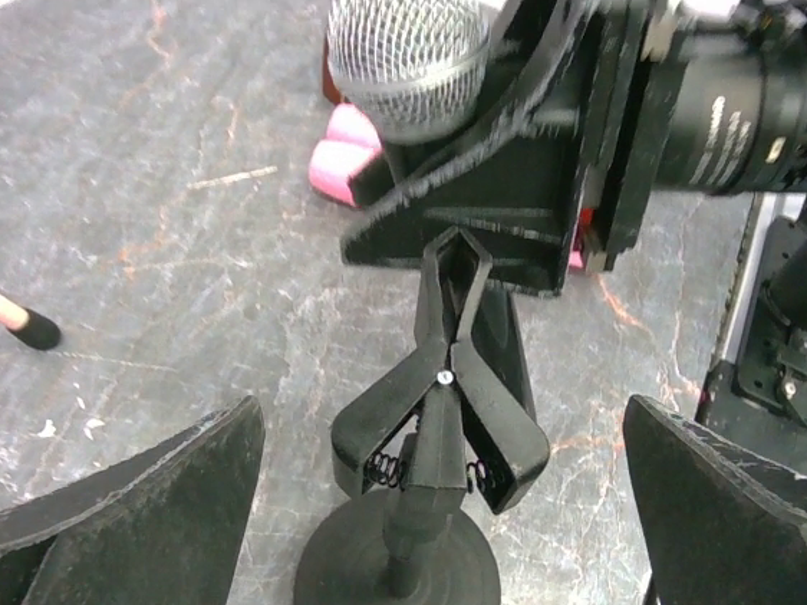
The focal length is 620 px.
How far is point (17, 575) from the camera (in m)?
0.064
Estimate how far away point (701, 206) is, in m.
0.541
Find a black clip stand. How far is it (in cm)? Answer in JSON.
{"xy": [398, 584], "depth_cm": 31.2}
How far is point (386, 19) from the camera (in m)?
0.172
